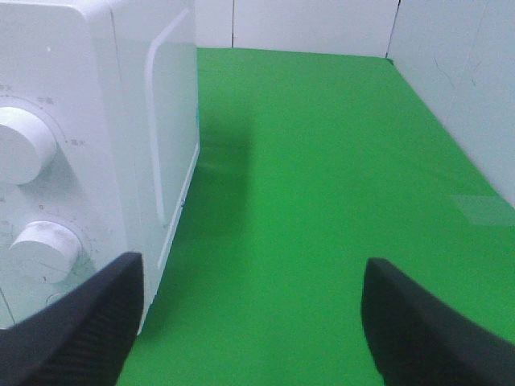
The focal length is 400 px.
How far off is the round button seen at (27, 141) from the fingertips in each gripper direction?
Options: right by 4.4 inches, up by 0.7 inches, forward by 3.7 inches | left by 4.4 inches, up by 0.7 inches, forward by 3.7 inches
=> left by 4.4 inches, up by 0.7 inches, forward by 3.7 inches
